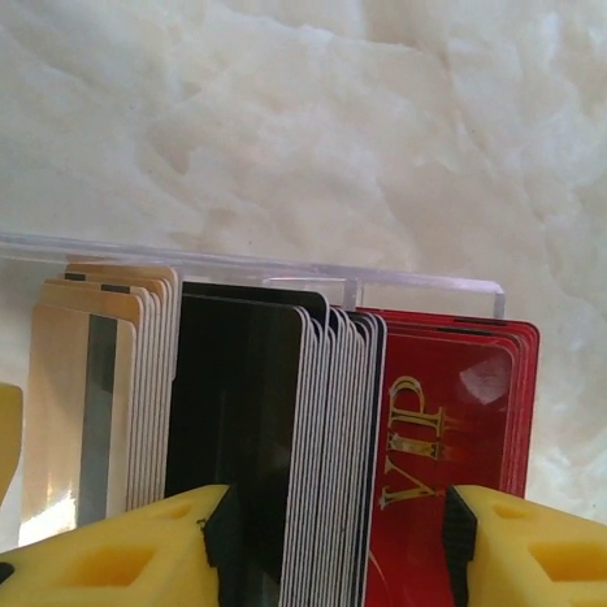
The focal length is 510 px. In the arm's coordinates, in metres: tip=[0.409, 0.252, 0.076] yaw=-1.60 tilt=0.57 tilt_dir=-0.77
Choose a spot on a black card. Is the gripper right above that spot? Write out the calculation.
Black card: at (237, 416)
Going straight down, the gripper lands at: (344, 510)
Offset right in the image ≈ -0.019 m
Offset up in the image ≈ 0.018 m
Image right, in the arm's axes = (cos(yaw), sin(yaw)) = (cos(-1.60), sin(-1.60)) = (-0.029, -1.000)
Image up, in the arm's axes = (-sin(yaw), cos(yaw)) = (1.000, -0.029)
Move = offset right × image right + offset up × image up = -0.019 × (-0.029, -1.000) + 0.018 × (1.000, -0.029) = (0.019, 0.018) m
Goal = tip + move = (0.409, 0.252) + (0.019, 0.018) = (0.428, 0.270) m
Distance to move = √(0.019² + 0.018²) = 0.026 m
Lined up (within 0.02 m)? 0.026 ≥ 0.02, so no
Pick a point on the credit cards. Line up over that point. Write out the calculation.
Credit cards: at (341, 429)
Going straight down, the gripper lands at: (344, 510)
Offset right in the image ≈ -0.001 m
Offset up in the image ≈ 0.017 m
Image right, in the arm's axes = (cos(yaw), sin(yaw)) = (cos(-1.60), sin(-1.60)) = (-0.029, -1.000)
Image up, in the arm's axes = (-sin(yaw), cos(yaw)) = (1.000, -0.029)
Move = offset right × image right + offset up × image up = -0.001 × (-0.029, -1.000) + 0.017 × (1.000, -0.029) = (0.017, 0.001) m
Goal = tip + move = (0.409, 0.252) + (0.017, 0.001) = (0.426, 0.253) m
Distance to move = √(0.017² + 0.001²) = 0.017 m
Already lined up (within 0.02 m)? 0.017 < 0.02, so yes
